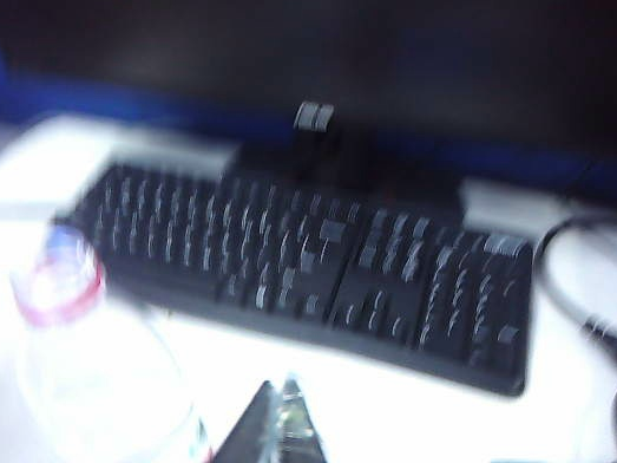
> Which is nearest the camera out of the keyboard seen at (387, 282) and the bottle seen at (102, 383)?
The bottle
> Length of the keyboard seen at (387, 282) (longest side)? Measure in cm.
42.5 centimeters
